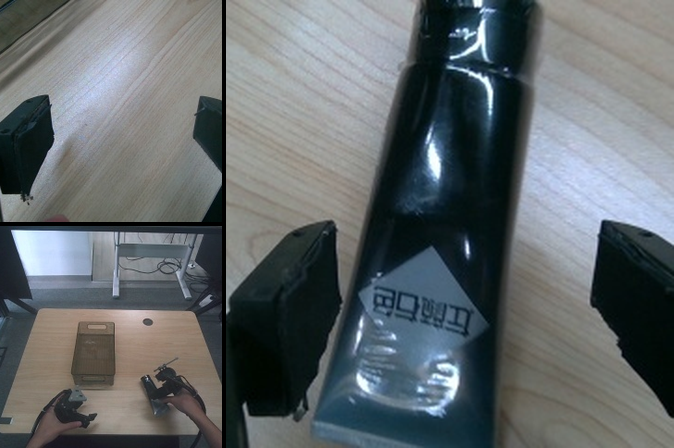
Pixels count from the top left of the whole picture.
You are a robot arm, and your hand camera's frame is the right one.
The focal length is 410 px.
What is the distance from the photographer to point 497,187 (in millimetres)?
104

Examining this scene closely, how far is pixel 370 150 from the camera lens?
0.142m

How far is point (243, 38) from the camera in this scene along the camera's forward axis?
144mm

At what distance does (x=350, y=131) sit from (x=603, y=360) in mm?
117

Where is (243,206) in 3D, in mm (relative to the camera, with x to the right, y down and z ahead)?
(-74, -6, 142)

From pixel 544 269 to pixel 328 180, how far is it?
0.081m

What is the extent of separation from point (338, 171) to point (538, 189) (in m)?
0.070

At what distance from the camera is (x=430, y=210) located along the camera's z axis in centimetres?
10.2

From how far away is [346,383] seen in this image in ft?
0.328

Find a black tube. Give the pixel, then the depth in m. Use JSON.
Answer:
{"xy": [434, 245], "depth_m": 0.102}

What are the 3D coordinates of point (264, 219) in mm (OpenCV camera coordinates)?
(-66, -2, 142)

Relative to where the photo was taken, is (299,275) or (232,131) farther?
(232,131)

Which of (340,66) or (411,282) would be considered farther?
(340,66)

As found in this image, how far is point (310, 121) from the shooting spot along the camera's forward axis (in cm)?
14.2

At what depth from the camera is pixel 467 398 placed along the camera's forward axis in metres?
0.100

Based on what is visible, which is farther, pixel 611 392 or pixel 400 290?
pixel 611 392

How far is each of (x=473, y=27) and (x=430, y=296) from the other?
68 millimetres

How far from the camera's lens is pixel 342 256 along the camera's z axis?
0.141 metres
